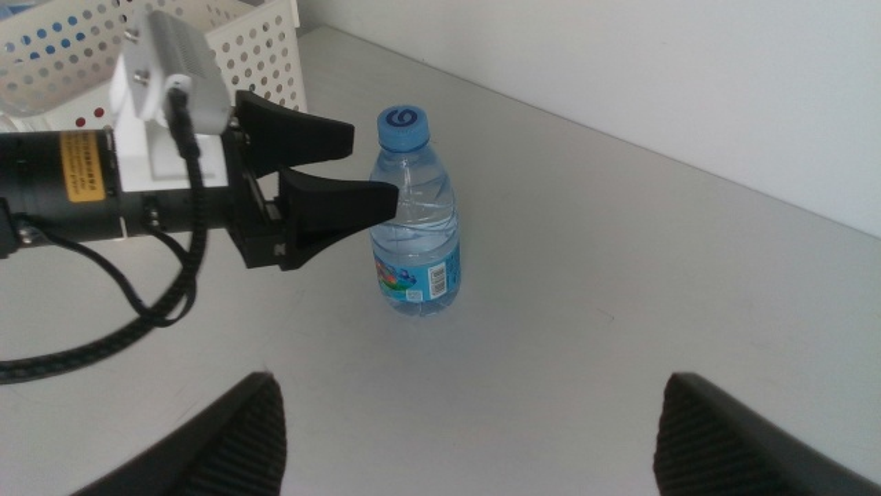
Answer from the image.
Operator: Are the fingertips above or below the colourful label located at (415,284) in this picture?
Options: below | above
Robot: below
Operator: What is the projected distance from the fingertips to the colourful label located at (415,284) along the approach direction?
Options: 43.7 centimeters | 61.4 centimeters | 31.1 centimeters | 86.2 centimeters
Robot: 31.1 centimeters
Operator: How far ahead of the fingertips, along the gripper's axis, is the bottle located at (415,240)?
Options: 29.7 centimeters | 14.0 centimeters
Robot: 29.7 centimeters
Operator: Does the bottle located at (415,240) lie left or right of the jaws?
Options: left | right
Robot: left
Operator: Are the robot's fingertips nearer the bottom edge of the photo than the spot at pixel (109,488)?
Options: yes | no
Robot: no
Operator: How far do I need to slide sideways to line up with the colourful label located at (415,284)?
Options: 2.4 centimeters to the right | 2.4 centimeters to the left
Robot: 2.4 centimeters to the left
